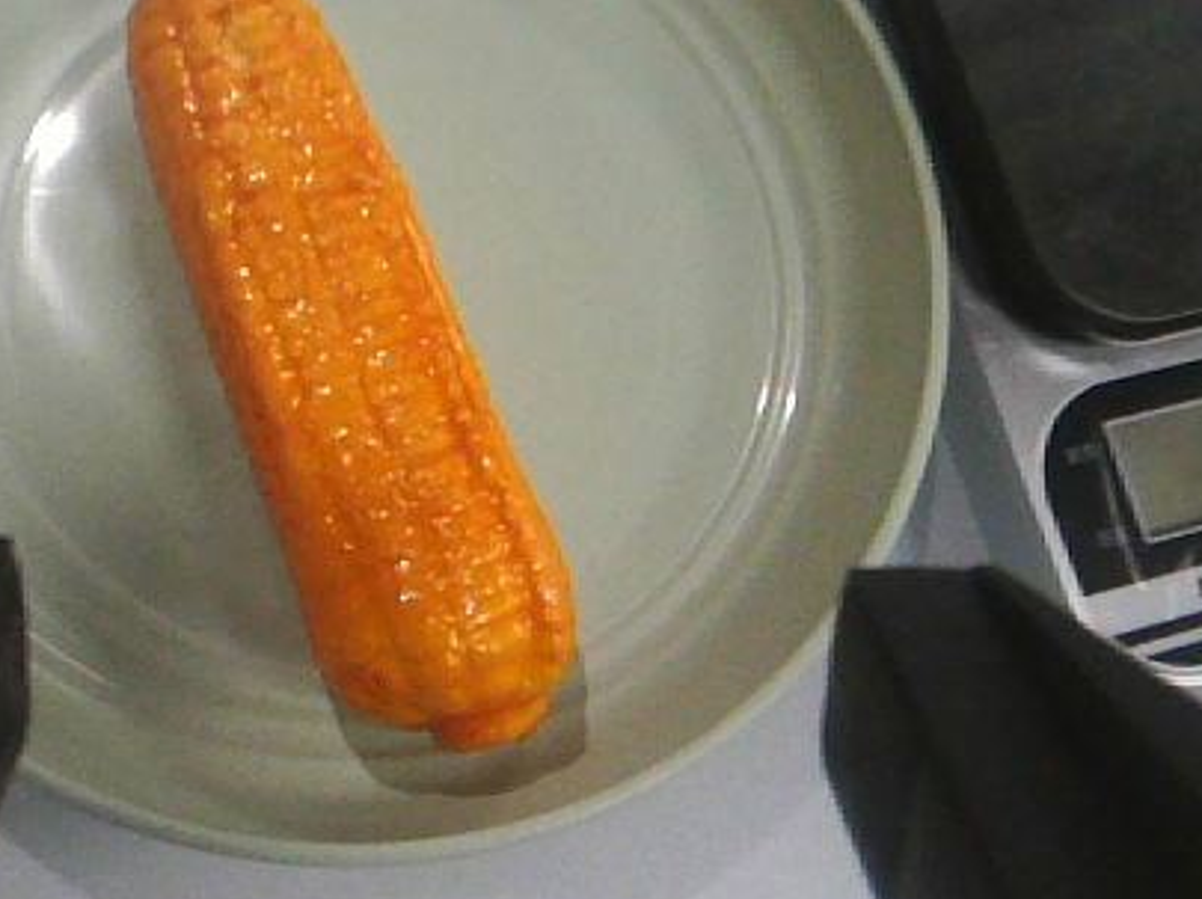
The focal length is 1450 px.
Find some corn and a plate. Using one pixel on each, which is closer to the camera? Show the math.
Corn: pixel (405, 511), depth ≈ 21.0 cm
Plate: pixel (636, 102), depth ≈ 27.6 cm
Compare the depths: 21.0 < 27.6
Answer: corn
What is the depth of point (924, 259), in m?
0.250
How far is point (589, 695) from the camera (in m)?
0.234
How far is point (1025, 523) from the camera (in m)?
0.249
